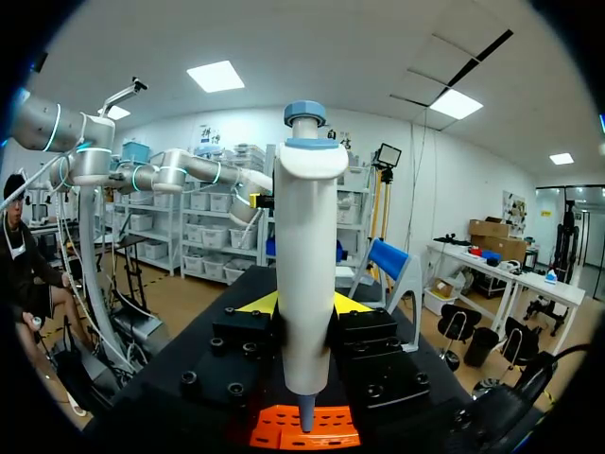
Camera-wise, the spot at column 190, row 102 or the spot at column 219, row 86, which is closer? Answer in a sentence. Answer: The closer one is the spot at column 219, row 86.
Camera-wise, the spot at column 149, row 202 or the spot at column 381, row 166, which is closer? Answer in a sentence. Answer: The closer one is the spot at column 381, row 166.
Camera-wise, the spot at column 232, row 297 or the spot at column 168, row 78, which is closer? Answer in a sentence. Answer: The closer one is the spot at column 232, row 297.
Could you estimate how far the spot at column 225, row 147 is from the camera? Measure in feet. Tell me briefly. Answer: Depth: 9.0ft.
distance from the spot at column 168, row 78 to the spot at column 149, row 202? Measure in feet. Tell me briefly. Answer: Around 6.3ft, point to point.
